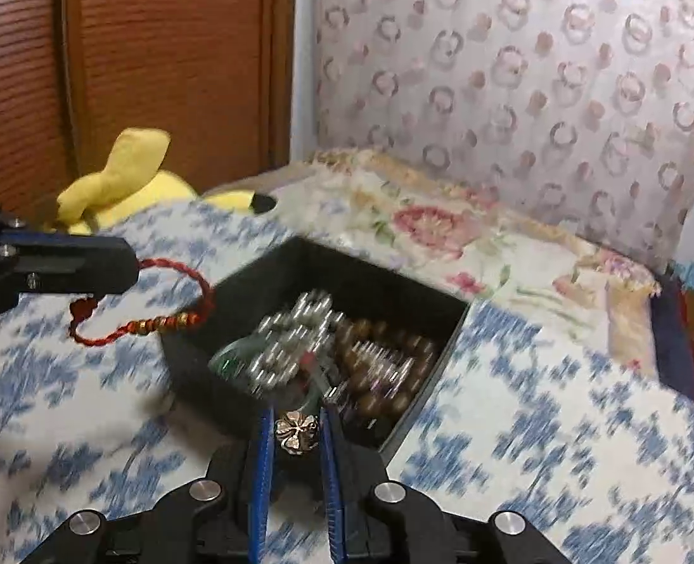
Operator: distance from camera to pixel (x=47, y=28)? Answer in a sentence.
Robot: It's about 52.6 centimetres away.
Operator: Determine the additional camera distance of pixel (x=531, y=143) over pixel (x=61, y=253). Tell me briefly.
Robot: 164.8 centimetres.
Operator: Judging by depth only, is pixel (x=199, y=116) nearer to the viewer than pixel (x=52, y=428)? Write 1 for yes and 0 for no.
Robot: 0
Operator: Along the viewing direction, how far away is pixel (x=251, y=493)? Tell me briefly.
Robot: About 7.5 centimetres.
